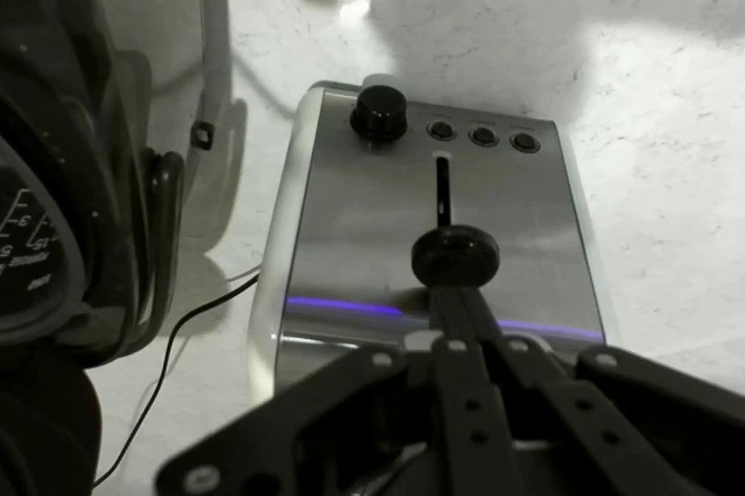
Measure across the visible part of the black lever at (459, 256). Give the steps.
Actual size ≈ 3.1 cm
Edges: (411, 256), (498, 256)
Size in the image = 498 - 411 = 87 px
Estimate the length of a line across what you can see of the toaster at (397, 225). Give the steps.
Actual size ≈ 15.3 cm
Edges: (266, 245), (579, 198)
Size in the image = √((579 - 266)² + (245 - 198)²) = 317 px
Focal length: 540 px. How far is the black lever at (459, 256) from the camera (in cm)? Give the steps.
Depth = focal length · actual size / size in the image = 540 · 3.1 / 87 = 19.2 cm
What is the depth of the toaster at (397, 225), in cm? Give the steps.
Depth = focal length · actual size / size in the image = 540 · 15.3 / 317 = 26.1 cm
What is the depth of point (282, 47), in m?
0.304
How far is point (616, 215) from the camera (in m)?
0.390
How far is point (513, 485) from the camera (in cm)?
7.5
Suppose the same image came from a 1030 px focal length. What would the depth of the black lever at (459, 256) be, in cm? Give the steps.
Depth = focal length · actual size / size in the image = 1030 · 3.1 / 87 = 36.7 cm
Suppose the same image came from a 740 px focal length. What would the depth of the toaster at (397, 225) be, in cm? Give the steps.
Depth = focal length · actual size / size in the image = 740 · 15.3 / 317 = 35.7 cm
